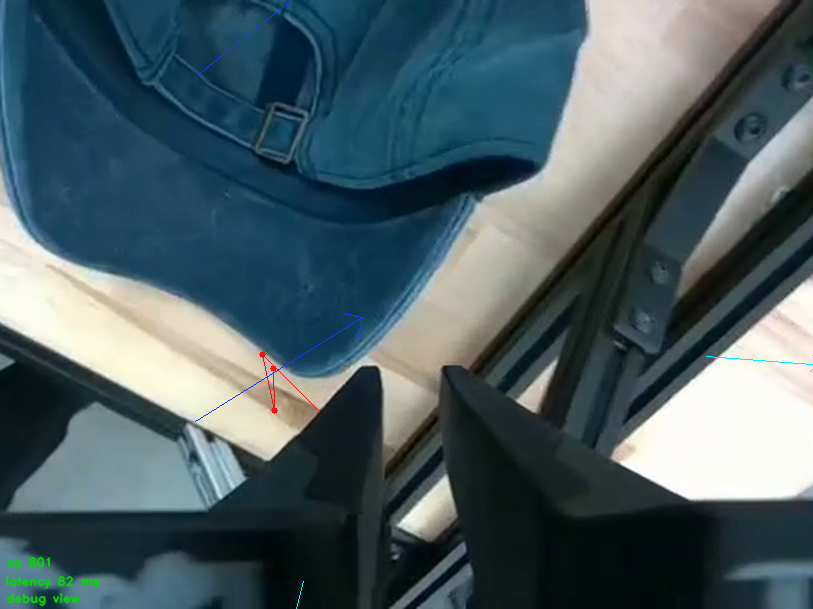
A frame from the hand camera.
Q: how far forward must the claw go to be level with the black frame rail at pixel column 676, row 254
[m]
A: It's 0.087 m.
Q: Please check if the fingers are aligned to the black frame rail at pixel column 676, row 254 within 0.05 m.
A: No
